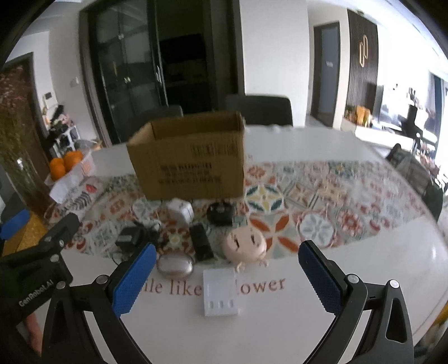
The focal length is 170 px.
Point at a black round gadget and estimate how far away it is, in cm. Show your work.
Pixel: (221, 214)
Opposite edges: (206, 214), (234, 214)
Size in the image = 234 − 206 = 28 px
True size ≈ 5.3 cm
Depth = focal length × true size ÷ size in the image = 170 × 5.3 ÷ 28 = 32.2 cm
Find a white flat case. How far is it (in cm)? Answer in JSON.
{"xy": [220, 293], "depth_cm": 21.5}
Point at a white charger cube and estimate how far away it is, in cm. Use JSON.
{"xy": [181, 210], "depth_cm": 30.5}
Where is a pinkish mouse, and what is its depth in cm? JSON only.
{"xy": [175, 265], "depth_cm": 23.8}
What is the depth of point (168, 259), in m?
0.245
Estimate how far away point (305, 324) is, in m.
0.176
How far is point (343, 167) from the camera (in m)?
0.450
